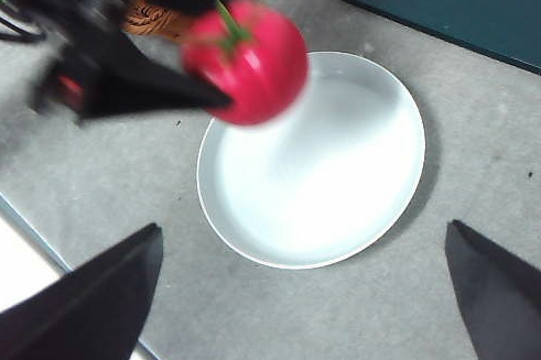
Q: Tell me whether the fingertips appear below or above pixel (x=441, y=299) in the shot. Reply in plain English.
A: In the shot, the fingertips are above pixel (x=441, y=299).
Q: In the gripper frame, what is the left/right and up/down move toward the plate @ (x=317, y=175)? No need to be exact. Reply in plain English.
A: It's 1 centimetre right and 11 centimetres down.
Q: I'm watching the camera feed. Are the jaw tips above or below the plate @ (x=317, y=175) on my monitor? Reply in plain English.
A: In the shot, the jaw tips are below the plate @ (x=317, y=175).
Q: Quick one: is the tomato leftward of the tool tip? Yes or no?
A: Yes.
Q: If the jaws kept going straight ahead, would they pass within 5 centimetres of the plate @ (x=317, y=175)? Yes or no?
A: No.
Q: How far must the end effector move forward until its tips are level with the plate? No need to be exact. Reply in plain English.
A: Looks like 24 centimetres.
